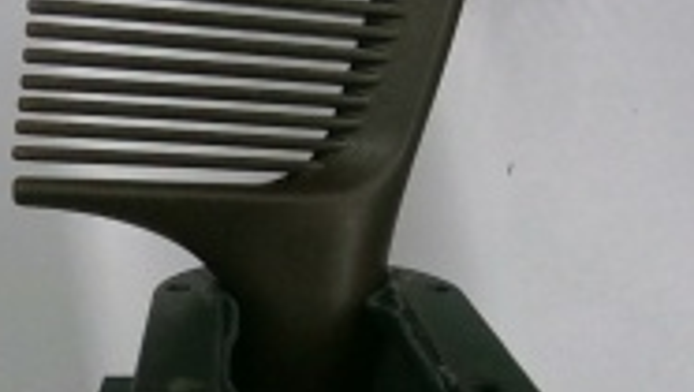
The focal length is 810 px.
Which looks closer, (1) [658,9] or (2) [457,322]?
(2) [457,322]

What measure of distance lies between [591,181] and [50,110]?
166 mm

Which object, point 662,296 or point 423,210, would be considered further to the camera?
point 662,296

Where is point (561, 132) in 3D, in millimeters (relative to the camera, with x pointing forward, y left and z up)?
(217, -53, 15)

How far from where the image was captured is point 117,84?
0.261 feet

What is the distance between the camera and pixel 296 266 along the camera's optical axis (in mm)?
83

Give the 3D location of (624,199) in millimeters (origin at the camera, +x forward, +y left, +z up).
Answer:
(220, -70, -2)

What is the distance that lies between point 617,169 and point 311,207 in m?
0.157

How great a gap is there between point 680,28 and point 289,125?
0.189 metres

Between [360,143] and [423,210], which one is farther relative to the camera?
[423,210]

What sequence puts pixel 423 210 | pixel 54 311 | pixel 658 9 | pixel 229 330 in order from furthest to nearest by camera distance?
1. pixel 658 9
2. pixel 423 210
3. pixel 54 311
4. pixel 229 330

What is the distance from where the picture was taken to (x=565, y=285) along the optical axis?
0.207m

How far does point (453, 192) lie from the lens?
20.0 centimetres

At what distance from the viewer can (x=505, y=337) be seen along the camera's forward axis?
0.196m

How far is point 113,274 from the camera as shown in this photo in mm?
162

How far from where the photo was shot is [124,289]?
162 millimetres

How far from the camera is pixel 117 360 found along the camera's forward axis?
15.8 centimetres

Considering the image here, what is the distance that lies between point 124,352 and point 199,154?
0.090 m

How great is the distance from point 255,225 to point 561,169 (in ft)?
0.484

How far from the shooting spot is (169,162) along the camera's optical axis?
0.081m

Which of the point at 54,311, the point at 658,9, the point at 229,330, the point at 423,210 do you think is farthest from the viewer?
the point at 658,9

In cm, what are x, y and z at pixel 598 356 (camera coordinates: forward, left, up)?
(20.6, -6.1, -4.0)

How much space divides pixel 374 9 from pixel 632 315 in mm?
153
